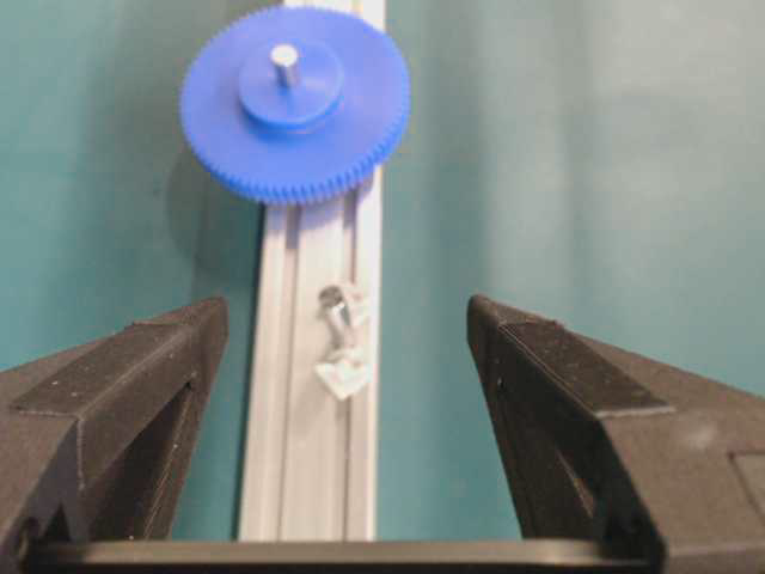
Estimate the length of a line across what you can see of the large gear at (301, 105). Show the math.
Actual size ≈ 12.4 cm
Opposite edges: (181, 105), (408, 105)
Size in the image = 408 − 181 = 227 px
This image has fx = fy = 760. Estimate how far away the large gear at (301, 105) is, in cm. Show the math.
Distance = focal length × actual size ÷ size in the image = 760 × 12.4 ÷ 227 = 41.5 cm
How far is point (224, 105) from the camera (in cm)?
40.7
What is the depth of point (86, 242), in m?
0.44
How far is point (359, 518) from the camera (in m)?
0.34
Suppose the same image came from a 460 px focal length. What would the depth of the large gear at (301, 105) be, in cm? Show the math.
Distance = focal length × actual size ÷ size in the image = 460 × 12.4 ÷ 227 = 25.1 cm
